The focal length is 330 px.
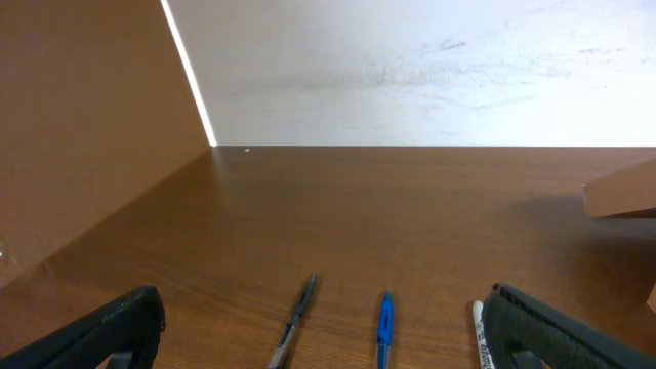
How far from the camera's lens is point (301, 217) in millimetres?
459

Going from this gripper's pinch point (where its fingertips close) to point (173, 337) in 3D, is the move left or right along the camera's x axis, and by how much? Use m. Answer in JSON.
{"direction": "left", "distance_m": 0.145}

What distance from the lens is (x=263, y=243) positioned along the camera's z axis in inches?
16.55

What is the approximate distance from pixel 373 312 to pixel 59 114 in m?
0.51

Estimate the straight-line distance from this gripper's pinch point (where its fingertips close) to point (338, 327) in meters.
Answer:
0.22

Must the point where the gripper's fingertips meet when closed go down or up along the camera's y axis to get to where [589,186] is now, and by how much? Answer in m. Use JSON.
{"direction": "up", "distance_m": 0.033}

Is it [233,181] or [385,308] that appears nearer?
[385,308]

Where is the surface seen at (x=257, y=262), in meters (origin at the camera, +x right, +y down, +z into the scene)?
(-0.084, 0.090, 0.387)

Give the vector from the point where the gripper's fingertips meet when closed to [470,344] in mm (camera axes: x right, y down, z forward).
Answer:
(113, 93, 166)

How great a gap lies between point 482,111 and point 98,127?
2.050 feet

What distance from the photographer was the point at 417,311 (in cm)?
29.7

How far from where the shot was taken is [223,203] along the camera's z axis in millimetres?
527

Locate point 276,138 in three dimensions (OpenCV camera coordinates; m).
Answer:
(-0.115, -0.100, 0.716)

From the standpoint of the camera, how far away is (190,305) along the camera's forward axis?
34.3cm

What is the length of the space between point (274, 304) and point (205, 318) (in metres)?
0.07

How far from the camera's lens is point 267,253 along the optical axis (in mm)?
400

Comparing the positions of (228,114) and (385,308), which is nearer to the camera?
(385,308)

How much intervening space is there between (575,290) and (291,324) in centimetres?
25.5

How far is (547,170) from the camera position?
0.48 metres

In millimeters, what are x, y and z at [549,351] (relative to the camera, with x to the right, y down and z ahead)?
(46, 34, 69)

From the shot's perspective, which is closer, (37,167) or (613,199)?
(613,199)

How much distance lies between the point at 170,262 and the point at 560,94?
1.994 feet

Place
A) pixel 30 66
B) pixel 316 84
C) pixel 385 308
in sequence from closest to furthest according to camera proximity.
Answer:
pixel 385 308
pixel 30 66
pixel 316 84

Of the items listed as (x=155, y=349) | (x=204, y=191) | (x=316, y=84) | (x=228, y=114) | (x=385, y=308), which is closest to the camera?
(x=155, y=349)

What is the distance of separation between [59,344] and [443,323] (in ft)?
0.92

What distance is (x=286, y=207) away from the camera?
490 millimetres

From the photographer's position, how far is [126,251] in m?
0.45
